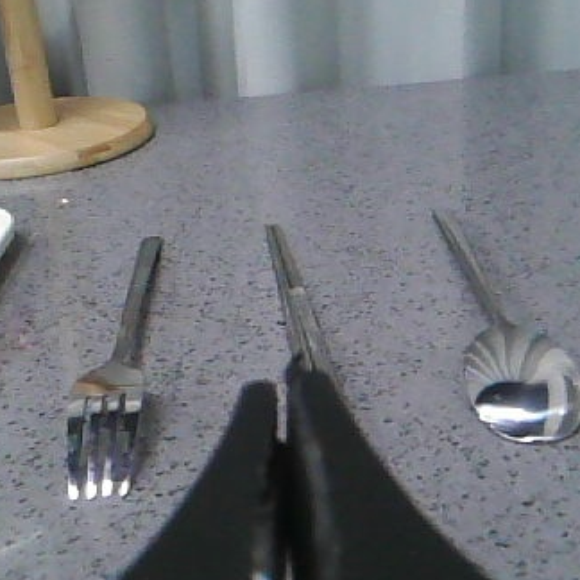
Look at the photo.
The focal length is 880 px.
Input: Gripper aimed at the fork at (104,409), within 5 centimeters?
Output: no
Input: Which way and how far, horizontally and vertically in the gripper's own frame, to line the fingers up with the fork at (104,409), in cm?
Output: The sideways and vertical offset from the gripper's axis to the fork at (104,409) is 5.8 centimeters to the left and 9.2 centimeters down.
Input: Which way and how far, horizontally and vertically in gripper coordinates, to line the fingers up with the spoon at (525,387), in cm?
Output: Move the gripper 7.9 centimeters to the right and 8.9 centimeters down.
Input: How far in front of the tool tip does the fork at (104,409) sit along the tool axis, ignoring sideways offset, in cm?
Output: That'd be 14.6 centimeters.
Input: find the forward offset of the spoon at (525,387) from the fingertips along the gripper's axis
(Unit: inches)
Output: About 6.1 inches along the axis.
